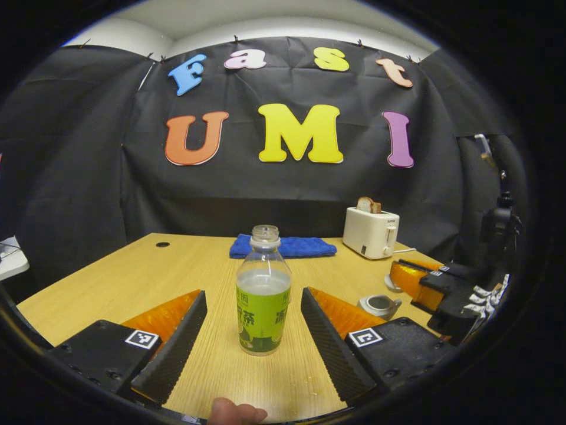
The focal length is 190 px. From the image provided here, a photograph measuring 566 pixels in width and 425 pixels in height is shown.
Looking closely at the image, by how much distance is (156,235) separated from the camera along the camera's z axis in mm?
612

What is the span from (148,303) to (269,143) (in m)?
0.68

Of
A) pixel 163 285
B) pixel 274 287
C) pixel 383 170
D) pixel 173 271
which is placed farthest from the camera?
pixel 383 170

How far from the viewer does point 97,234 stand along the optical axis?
0.51 meters

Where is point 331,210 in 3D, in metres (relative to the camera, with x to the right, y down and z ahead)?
(0.188, -0.010, 0.719)

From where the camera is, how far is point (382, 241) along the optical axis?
1.690ft

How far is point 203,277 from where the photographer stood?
37.2 centimetres

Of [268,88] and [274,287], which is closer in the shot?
[274,287]

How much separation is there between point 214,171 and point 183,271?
0.45 m

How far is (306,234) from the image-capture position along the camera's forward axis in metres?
0.73

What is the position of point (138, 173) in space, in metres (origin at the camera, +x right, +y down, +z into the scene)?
(-0.630, -0.208, 0.641)

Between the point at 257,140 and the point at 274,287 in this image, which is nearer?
the point at 274,287

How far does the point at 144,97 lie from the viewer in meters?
0.61

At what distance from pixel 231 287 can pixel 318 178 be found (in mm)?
528

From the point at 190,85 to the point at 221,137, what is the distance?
0.44 metres

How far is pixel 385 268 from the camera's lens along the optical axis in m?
0.47

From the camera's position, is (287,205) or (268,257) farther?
(287,205)

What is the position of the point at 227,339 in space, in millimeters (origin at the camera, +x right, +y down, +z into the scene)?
(-69, 205, 201)

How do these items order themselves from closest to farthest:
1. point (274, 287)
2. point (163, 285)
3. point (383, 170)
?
point (274, 287), point (163, 285), point (383, 170)

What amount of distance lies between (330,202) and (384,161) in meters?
0.34

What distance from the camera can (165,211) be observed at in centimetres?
66.7

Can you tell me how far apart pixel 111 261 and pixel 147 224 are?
0.37 meters

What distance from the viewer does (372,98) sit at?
67.6 cm
